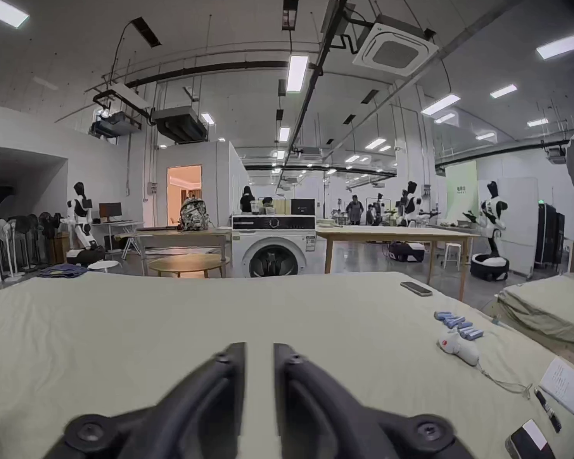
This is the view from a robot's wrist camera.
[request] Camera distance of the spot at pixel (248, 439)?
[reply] 20.8 cm.
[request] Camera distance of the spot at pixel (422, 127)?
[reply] 576.5 cm.
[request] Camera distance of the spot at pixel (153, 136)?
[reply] 553.9 cm.
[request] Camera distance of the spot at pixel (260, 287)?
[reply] 87.9 cm.
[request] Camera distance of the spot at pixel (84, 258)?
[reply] 253.8 cm.
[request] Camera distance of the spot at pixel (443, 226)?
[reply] 402.8 cm.
